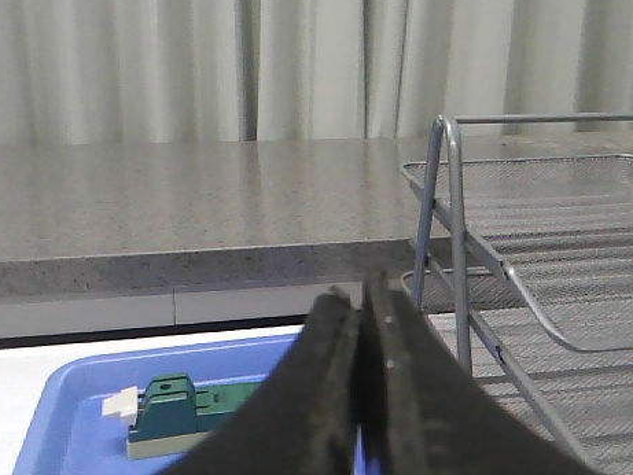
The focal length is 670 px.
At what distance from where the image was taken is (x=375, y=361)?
4.03 inches

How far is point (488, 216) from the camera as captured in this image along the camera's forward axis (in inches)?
25.07

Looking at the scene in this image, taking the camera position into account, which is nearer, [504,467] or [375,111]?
[504,467]

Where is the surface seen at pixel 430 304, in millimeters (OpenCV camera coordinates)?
(111, 65, 658)

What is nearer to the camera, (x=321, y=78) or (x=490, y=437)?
(x=490, y=437)

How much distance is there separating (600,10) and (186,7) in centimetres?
79.2

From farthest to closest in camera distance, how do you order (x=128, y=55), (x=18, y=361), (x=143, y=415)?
(x=128, y=55) → (x=18, y=361) → (x=143, y=415)

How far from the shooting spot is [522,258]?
0.560 meters

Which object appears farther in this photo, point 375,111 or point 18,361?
point 375,111

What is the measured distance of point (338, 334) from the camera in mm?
105

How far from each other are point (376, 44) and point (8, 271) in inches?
29.81

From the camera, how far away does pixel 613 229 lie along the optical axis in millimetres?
600

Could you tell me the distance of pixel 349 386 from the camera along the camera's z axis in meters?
0.098

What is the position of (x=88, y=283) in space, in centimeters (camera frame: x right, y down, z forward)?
(-22.8, 4.5, 70.4)

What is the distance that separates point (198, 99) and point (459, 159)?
81.5 cm

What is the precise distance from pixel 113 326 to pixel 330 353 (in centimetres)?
66.8

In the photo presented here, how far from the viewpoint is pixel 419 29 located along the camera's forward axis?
3.836ft

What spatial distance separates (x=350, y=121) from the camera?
3.986 feet

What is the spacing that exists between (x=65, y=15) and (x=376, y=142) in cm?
56.2

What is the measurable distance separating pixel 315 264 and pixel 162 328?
0.570ft

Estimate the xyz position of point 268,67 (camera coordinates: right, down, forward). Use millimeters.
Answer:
(-85, -298, 1170)

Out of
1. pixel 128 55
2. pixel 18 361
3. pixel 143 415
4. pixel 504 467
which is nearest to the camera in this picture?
pixel 504 467

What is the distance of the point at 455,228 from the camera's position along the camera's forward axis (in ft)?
1.555
